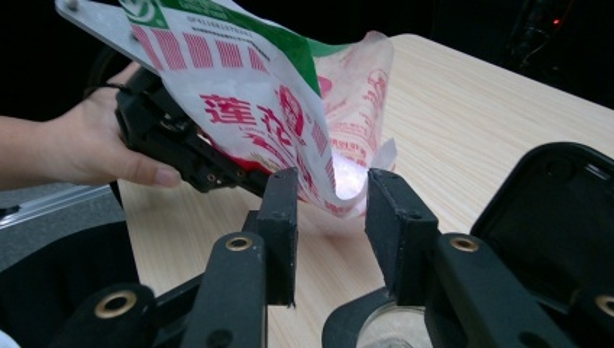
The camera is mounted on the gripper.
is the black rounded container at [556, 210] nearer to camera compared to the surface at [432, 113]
Yes

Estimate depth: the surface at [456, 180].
~13.0 inches

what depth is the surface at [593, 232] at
~4.4 inches

